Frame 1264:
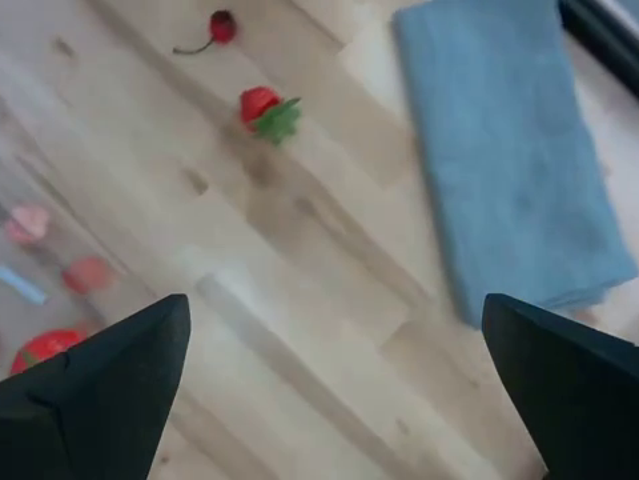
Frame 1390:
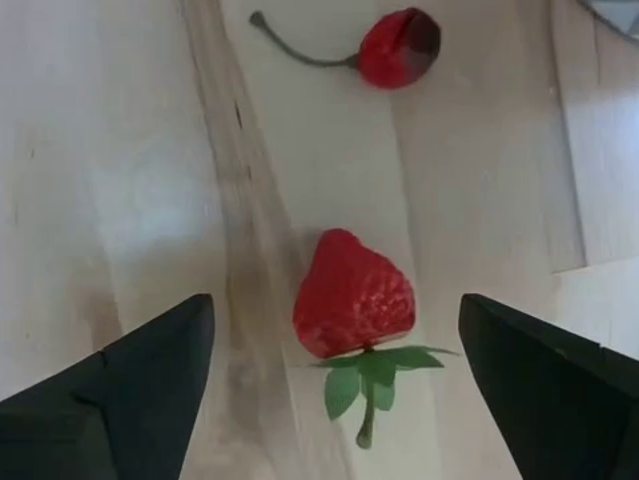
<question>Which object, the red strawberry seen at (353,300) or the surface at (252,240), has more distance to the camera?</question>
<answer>The surface at (252,240)</answer>
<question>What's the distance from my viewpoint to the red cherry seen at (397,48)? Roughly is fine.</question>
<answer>11 centimeters</answer>
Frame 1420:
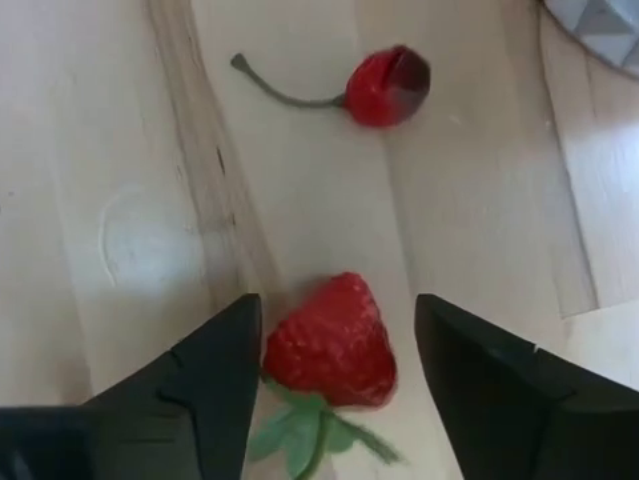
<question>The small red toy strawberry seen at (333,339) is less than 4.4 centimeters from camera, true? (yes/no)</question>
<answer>No</answer>
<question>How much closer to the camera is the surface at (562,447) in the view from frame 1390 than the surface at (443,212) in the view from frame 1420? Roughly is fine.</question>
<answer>5 centimeters</answer>
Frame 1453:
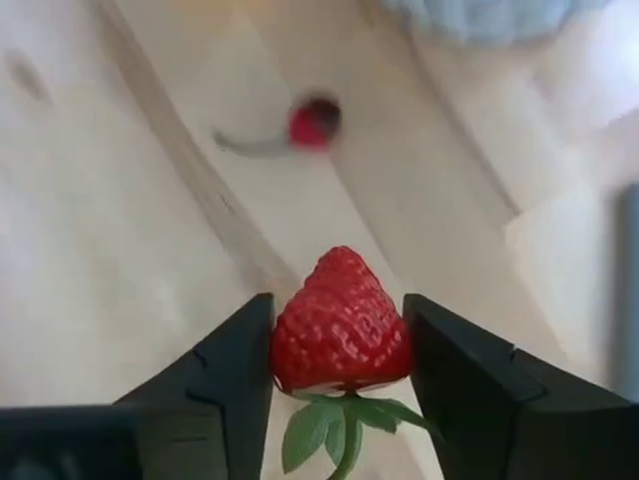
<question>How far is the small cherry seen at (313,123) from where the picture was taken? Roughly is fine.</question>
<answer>17 centimeters</answer>
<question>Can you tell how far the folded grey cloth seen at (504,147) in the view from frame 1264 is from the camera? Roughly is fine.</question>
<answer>32 centimeters</answer>
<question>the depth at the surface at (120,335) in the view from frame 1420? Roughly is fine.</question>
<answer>11 centimeters</answer>
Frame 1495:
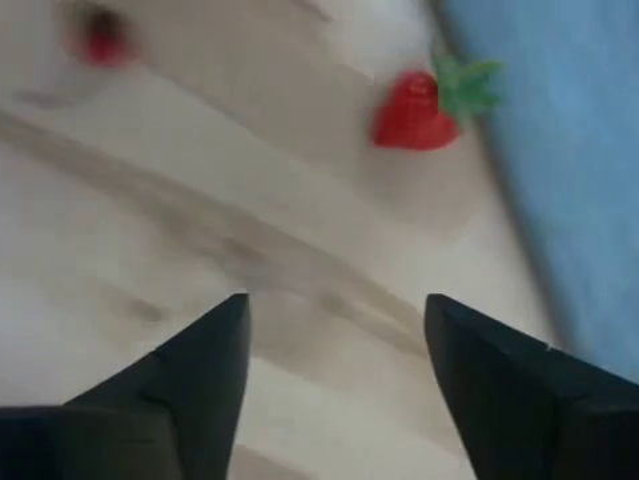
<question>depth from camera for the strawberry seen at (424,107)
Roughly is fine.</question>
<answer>18 centimeters</answer>
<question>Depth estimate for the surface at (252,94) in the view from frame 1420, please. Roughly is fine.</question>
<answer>12 centimeters</answer>
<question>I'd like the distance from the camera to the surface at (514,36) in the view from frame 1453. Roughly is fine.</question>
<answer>17 centimeters</answer>
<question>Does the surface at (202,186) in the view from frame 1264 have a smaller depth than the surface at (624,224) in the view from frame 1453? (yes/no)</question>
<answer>No</answer>
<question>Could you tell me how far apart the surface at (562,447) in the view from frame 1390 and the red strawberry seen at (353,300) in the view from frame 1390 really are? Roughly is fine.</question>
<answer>5 centimeters</answer>
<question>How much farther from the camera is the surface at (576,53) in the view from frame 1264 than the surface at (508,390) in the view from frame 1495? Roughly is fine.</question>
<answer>26 centimeters</answer>
